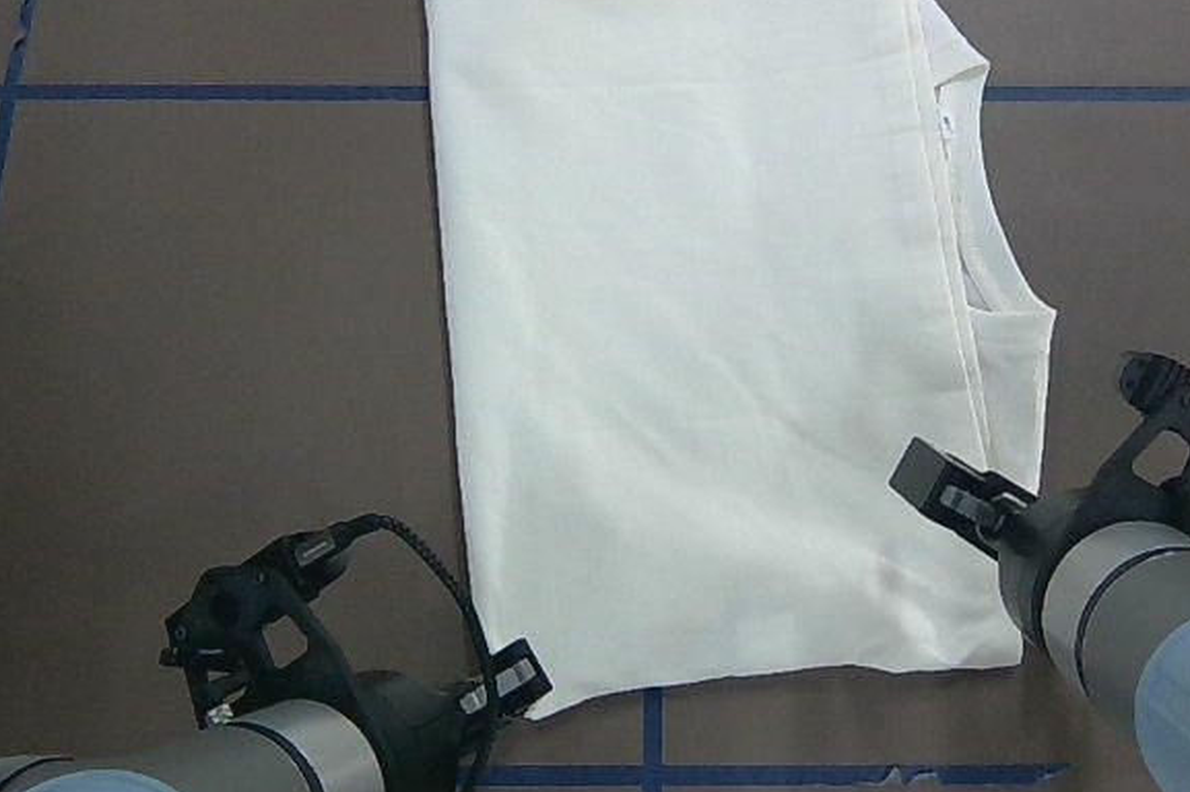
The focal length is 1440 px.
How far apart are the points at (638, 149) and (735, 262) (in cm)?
9.1
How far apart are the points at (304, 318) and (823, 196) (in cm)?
31.7
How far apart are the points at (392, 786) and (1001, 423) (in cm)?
40.3
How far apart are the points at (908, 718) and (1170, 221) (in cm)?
33.5
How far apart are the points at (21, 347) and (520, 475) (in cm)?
30.2
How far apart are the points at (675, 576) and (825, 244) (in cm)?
21.7
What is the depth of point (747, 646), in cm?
76.5
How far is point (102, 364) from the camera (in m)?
0.832
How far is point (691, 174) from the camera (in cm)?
86.7
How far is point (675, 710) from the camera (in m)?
0.766
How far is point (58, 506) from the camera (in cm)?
80.1
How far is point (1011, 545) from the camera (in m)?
0.617
